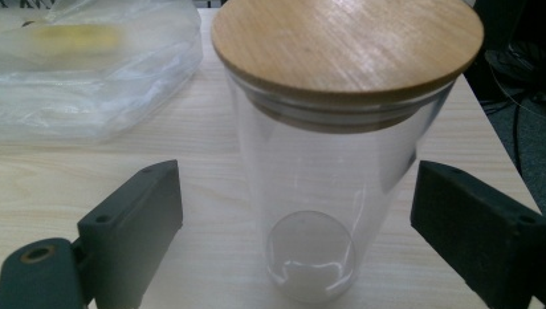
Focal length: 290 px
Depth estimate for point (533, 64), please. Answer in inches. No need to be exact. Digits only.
52

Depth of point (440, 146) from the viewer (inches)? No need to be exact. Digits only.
10

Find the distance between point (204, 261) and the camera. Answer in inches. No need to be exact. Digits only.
8

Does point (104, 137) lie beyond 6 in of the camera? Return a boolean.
True

